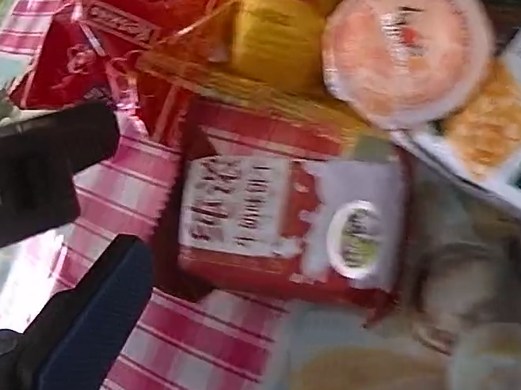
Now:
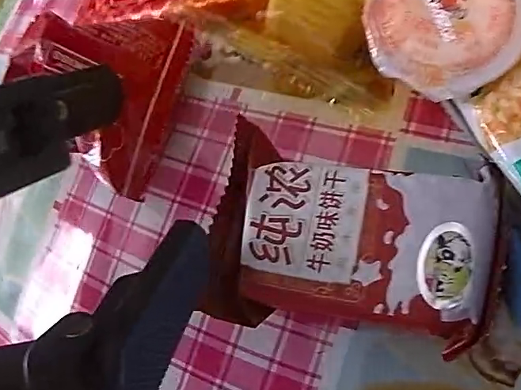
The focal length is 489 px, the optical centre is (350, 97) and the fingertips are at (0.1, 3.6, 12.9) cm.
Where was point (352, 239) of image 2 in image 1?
[274, 218]
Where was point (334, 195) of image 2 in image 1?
[259, 181]
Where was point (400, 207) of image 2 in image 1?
[313, 189]
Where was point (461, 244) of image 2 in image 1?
[370, 220]
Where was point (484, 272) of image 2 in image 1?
[392, 244]
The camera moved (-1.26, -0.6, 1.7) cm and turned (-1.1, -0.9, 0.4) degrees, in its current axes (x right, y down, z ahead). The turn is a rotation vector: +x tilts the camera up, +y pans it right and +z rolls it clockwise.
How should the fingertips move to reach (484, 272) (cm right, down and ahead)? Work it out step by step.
In image 1: (392, 244)
Lens distortion: too large to triangulate
Depth: about 10.9 cm
Right of the camera: about 3.2 cm
Down from the camera: about 4.2 cm
From the fingertips = (right, down, depth) - fingertips = (3.2, 4.2, 10.9) - (0.1, 3.6, 12.9) = (3.1, 0.6, -2.0) cm
Between the fingers? maybe
